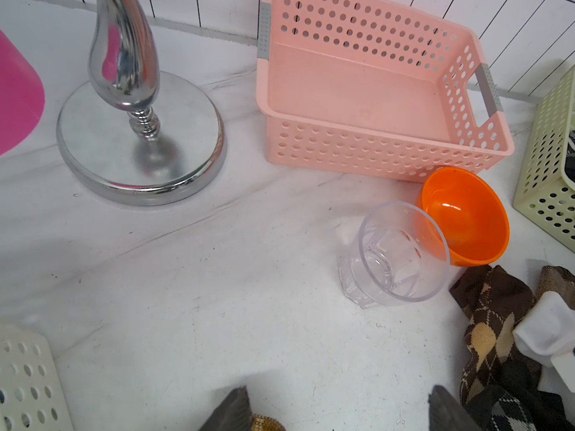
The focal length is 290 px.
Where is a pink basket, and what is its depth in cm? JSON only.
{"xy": [367, 68], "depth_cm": 43.2}
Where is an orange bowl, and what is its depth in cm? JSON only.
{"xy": [456, 198], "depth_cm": 35.4}
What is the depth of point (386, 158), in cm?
32.8
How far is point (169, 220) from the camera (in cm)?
27.7
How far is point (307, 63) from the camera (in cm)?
39.7
